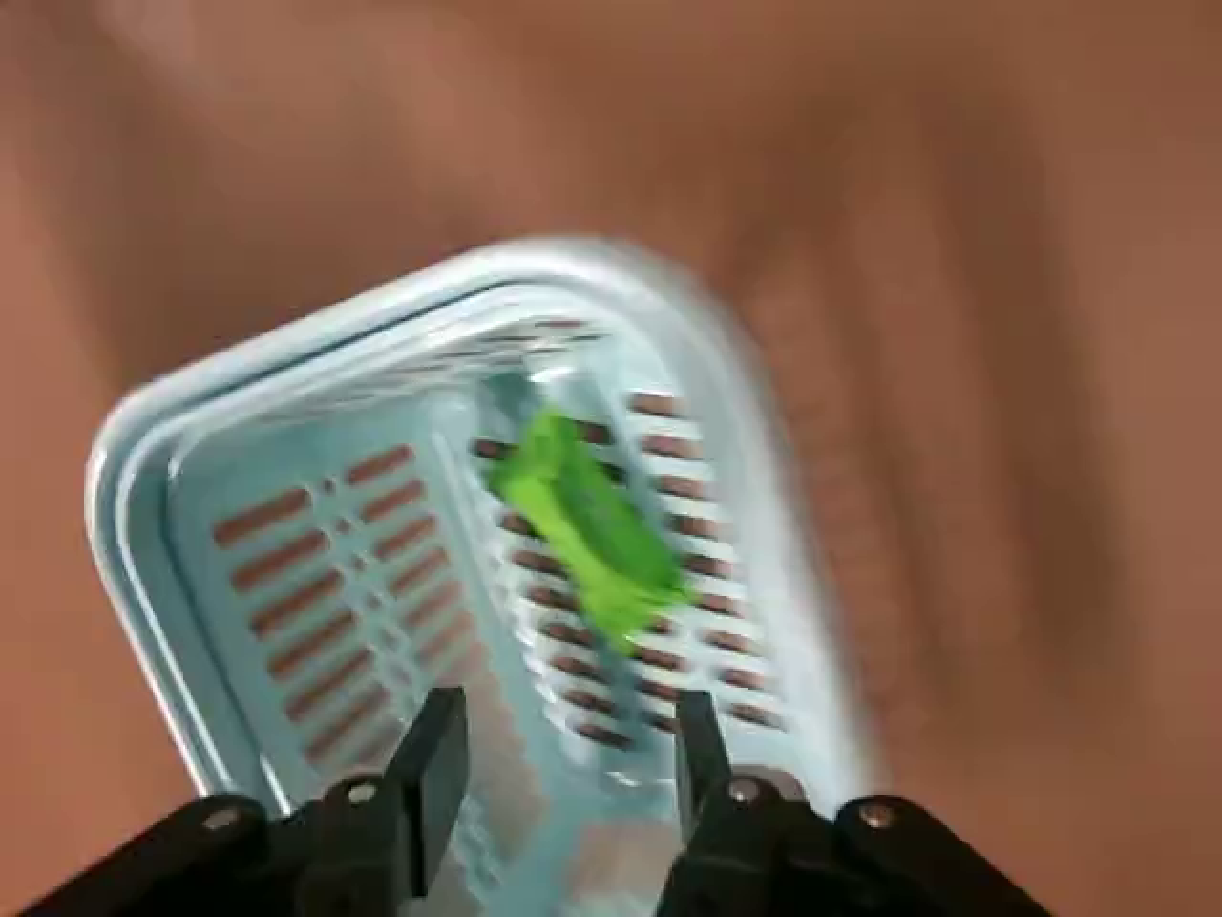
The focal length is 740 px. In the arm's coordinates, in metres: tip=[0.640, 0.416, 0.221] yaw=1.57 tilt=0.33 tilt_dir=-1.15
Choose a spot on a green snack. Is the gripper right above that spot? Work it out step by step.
Green snack: at (625, 574)
Going straight down, the gripper lands at: (732, 469)
Gap right in the image ~ -0.043 m
Gap up in the image ~ -0.044 m
Image right, in the arm's axes = (cos(yaw), sin(yaw)) = (cos(1.57), sin(1.57)) = (0.001, 1.000)
Image up, in the arm's axes = (-sin(yaw), cos(yaw)) = (-1.000, 0.001)
Move = gap right * image right + gap up * image up = -0.043 * (0.001, 1.000) + (-0.044) * (-1.000, 0.001) = (0.044, -0.043) m
New position = tip + move = (0.640, 0.416) + (0.044, -0.043) = (0.684, 0.373) m
Length of the move = sqrt(0.044**2 + (-0.043)**2) = 0.062 m
Lined up (within 0.02 m)? 0.062 >= 0.02, so no
